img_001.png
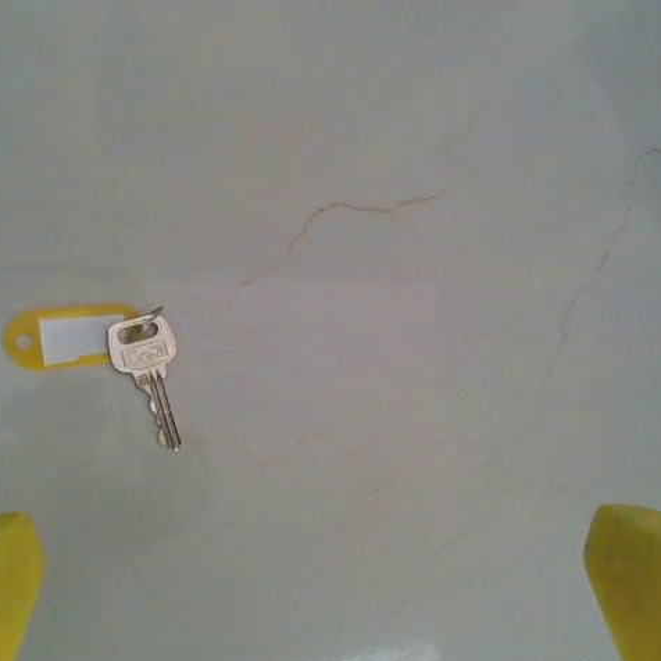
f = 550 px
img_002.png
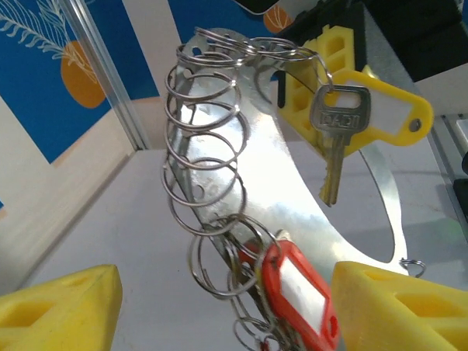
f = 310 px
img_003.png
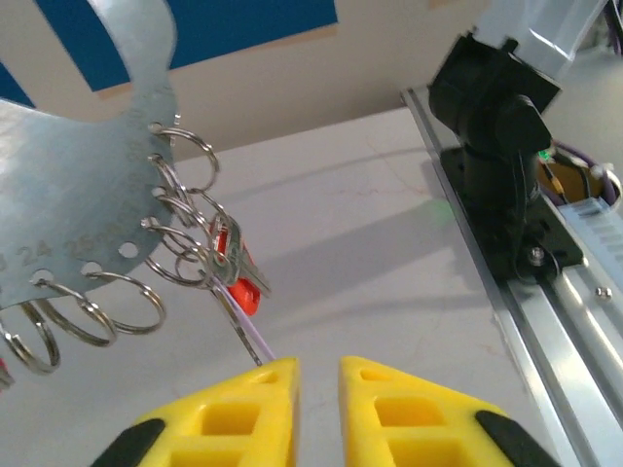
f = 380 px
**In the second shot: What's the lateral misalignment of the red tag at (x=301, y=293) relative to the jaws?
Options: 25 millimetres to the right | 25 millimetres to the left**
25 millimetres to the right

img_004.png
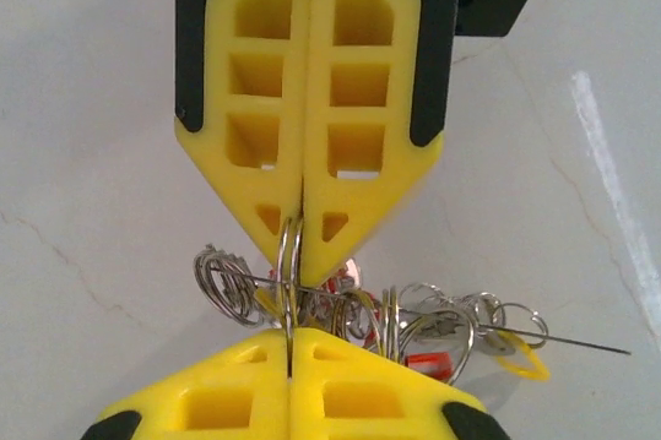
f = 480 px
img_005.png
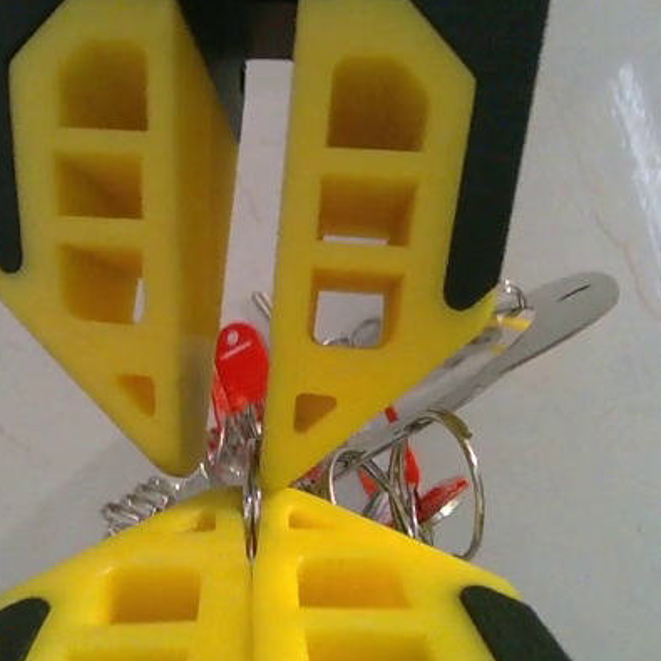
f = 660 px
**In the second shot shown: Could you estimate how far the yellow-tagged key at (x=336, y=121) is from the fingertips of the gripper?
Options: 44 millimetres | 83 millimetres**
83 millimetres

